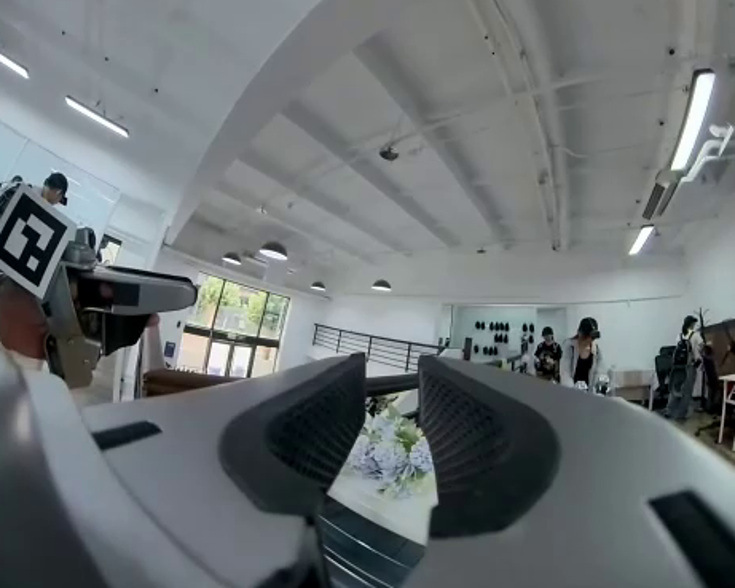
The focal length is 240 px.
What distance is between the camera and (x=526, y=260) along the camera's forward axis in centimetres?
530.4

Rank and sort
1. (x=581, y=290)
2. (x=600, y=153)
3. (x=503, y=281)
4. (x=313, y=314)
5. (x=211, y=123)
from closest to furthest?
(x=600, y=153) → (x=211, y=123) → (x=581, y=290) → (x=503, y=281) → (x=313, y=314)

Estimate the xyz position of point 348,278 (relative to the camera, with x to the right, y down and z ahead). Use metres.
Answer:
(-0.690, -0.561, 8.659)

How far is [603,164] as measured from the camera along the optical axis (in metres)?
2.032

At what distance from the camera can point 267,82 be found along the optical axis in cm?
81.1

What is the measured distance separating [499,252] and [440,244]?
5.339 ft

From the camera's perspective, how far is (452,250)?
21.656 ft

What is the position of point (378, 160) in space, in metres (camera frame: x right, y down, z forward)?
(0.152, -2.166, 3.504)

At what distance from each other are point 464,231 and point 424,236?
3.508 feet

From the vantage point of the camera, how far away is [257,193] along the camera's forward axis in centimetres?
517.7

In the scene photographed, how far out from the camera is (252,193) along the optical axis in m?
5.235

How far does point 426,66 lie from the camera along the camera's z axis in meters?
1.657

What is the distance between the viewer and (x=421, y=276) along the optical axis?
279.72 inches

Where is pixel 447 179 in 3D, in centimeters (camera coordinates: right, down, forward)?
(132.2, -188.6, 353.7)

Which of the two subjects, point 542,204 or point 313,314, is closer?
point 542,204

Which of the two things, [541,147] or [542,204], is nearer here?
[541,147]

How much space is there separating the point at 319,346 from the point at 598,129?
30.370ft

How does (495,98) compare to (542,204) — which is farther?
(542,204)

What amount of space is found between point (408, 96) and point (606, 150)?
2.636m

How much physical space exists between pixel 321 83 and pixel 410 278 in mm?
5858

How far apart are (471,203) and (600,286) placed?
379.2 cm

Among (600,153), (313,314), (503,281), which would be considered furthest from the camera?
(313,314)

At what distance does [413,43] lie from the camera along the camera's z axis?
143.9 cm
